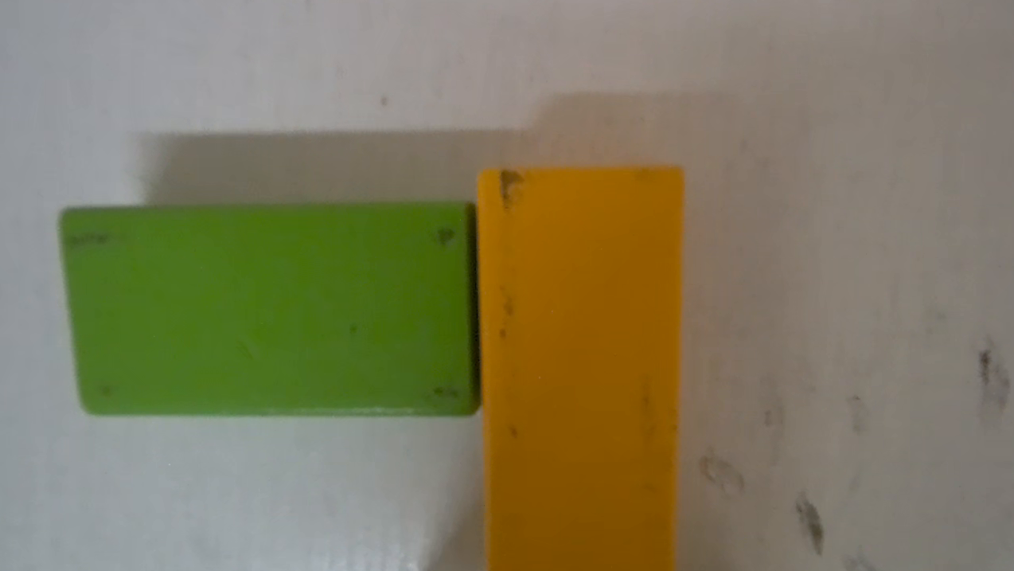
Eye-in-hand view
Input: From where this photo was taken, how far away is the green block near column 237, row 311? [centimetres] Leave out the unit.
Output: 7.4
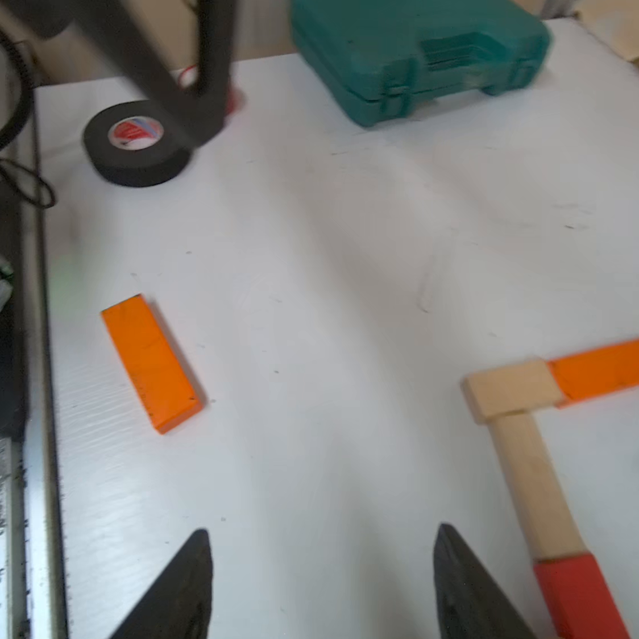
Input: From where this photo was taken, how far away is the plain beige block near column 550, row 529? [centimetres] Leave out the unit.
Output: 21.5
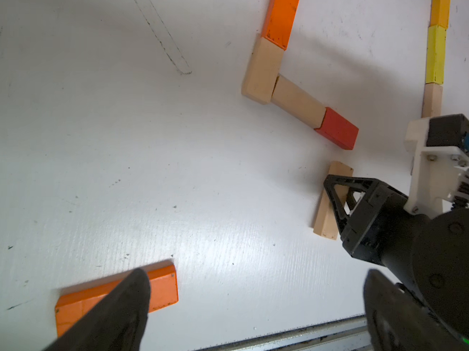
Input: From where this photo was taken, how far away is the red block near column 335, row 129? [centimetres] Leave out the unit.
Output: 29.5
